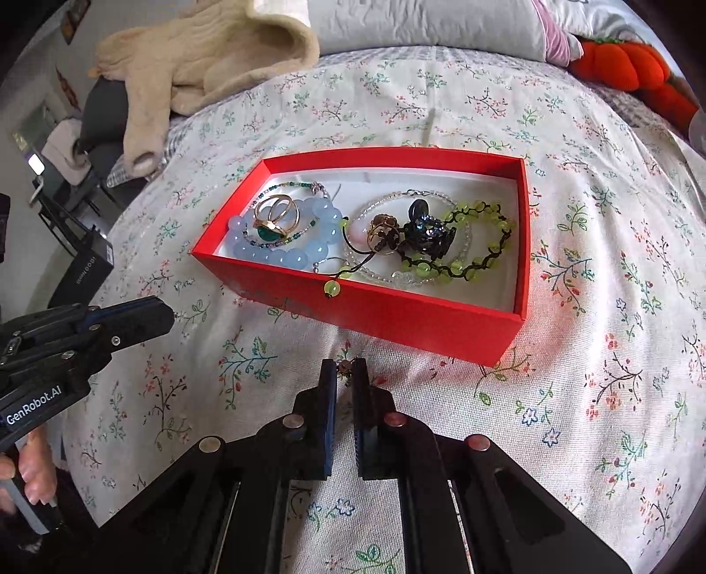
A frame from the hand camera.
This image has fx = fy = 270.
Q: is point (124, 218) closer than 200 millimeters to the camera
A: nope
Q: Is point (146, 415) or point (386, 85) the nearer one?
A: point (146, 415)
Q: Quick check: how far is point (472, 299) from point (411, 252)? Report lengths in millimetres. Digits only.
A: 36
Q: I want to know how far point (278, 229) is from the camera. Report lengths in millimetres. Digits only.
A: 151
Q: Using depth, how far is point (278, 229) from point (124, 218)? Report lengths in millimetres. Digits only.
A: 463
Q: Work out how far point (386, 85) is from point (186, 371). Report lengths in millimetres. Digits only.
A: 409
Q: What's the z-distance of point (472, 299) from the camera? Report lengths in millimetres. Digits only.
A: 96
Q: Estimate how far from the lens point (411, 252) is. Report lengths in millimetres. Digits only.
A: 118
